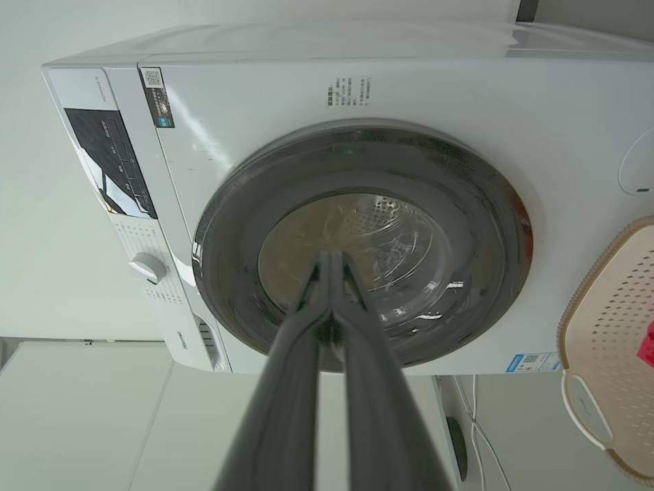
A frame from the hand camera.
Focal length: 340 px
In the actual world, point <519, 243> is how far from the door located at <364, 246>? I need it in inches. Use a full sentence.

The Euclidean distance from point <519, 243> to the door located at <364, 246> measures 8.8 inches.

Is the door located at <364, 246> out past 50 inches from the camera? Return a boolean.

False

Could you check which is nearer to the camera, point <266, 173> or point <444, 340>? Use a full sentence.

In this photo, of point <266, 173> and point <444, 340>, the one closer to the camera is point <266, 173>.

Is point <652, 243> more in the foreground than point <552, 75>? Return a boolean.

False

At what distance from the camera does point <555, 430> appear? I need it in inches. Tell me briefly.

Looking through the camera, point <555, 430> is about 30.7 inches away.

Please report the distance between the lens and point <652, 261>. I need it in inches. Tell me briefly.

From the lens, point <652, 261> is about 17.3 inches away.

